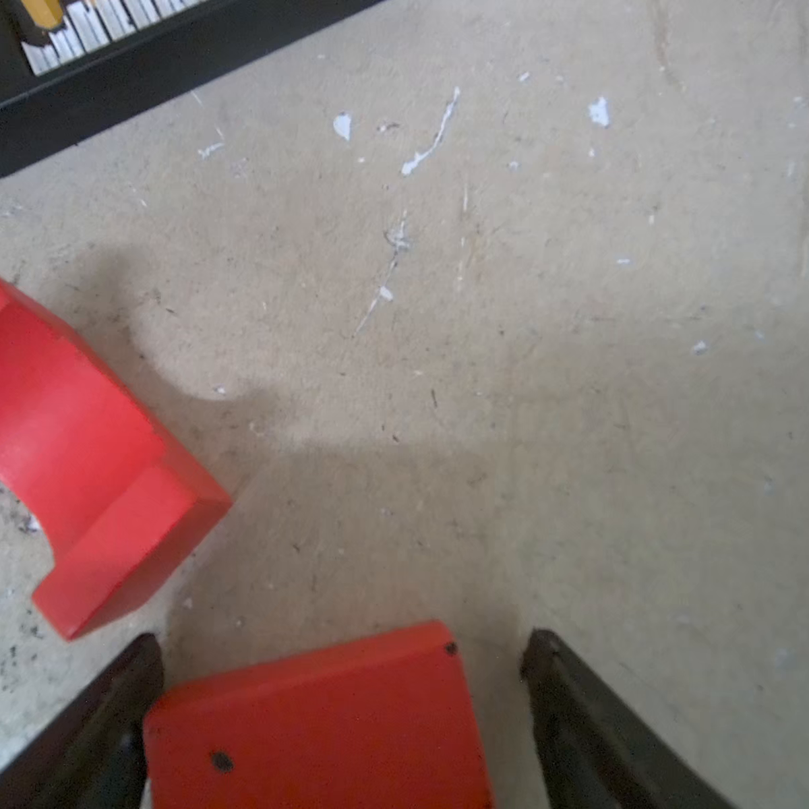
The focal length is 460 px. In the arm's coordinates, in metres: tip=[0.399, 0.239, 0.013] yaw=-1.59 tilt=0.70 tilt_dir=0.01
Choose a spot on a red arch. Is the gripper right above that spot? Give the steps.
Red arch: pixel (41, 449)
Where the gripper would land: (337, 653)
Error right in the picture: about -0.061 m
Error up in the picture: about 0.041 m
Picture right, in the arm's axes = (cos(yaw), sin(yaw)) = (cos(-1.59), sin(-1.59)) = (-0.019, -1.000)
Picture up, in the arm's axes = (-sin(yaw), cos(yaw)) = (1.000, -0.019)
Move = error right * picture right + error up * picture up = -0.061 * (-0.019, -1.000) + 0.041 * (1.000, -0.019) = (0.042, 0.060) m
Target = tip + move = (0.399, 0.239) + (0.042, 0.060) = (0.441, 0.299) m
Distance to move = sqrt(0.042^2 + 0.060^2) = 0.073 m
Lined up (within 0.02 m)? 0.073 >= 0.02, so no
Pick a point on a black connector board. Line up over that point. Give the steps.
Black connector board: pixel (116, 69)
Where the gripper would land: (337, 653)
Error right in the picture: about -0.056 m
Error up in the picture: about 0.132 m
Picture right, in the arm's axes = (cos(yaw), sin(yaw)) = (cos(-1.59), sin(-1.59)) = (-0.019, -1.000)
Picture up, in the arm's axes = (-sin(yaw), cos(yaw)) = (1.000, -0.019)
Move = error right * picture right + error up * picture up = -0.056 * (-0.019, -1.000) + 0.132 * (1.000, -0.019) = (0.133, 0.053) m
Target = tip + move = (0.399, 0.239) + (0.133, 0.053) = (0.532, 0.292) m
Distance to move = sqrt(0.133^2 + 0.053^2) = 0.143 m
Lined up to begin with (within 0.02 m)? 0.143 >= 0.02, so no
